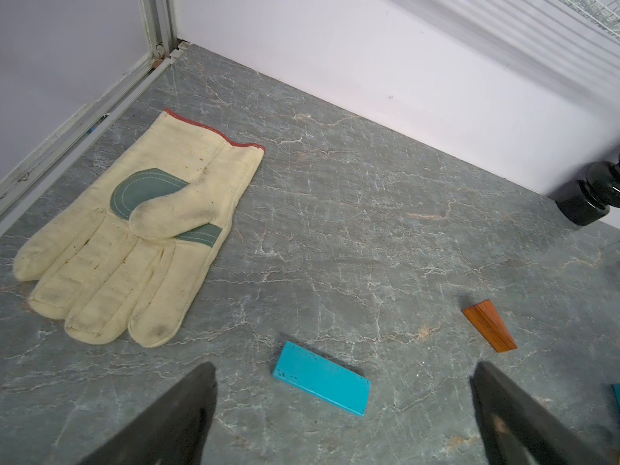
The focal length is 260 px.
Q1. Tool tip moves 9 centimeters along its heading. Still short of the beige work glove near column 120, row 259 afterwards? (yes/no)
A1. yes

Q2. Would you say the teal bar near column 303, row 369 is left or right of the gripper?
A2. left

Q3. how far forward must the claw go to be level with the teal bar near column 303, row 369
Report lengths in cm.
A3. ~9.6 centimeters

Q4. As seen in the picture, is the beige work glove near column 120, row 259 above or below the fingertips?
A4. above

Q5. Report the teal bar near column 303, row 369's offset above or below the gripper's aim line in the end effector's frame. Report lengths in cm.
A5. down by 12.6 centimeters

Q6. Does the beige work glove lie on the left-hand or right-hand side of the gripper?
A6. left

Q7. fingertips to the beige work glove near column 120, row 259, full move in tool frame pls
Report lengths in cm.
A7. left by 19.4 centimeters, down by 3.9 centimeters and forward by 13.3 centimeters

